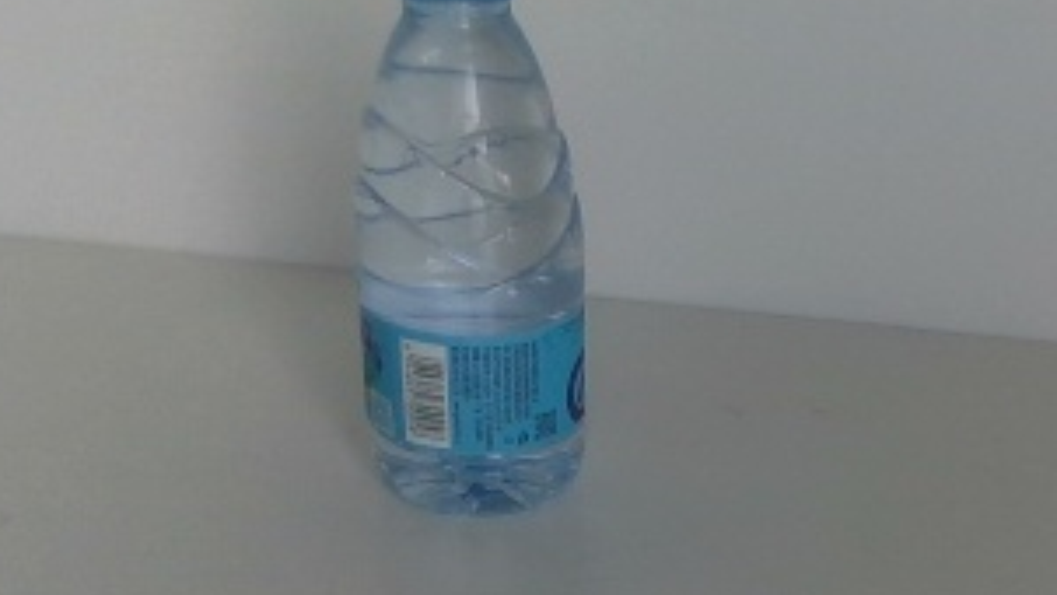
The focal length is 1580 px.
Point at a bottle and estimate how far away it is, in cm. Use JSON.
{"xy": [463, 201], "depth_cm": 44.9}
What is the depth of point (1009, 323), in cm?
65.2
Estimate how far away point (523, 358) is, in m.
0.470
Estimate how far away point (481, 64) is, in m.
0.440
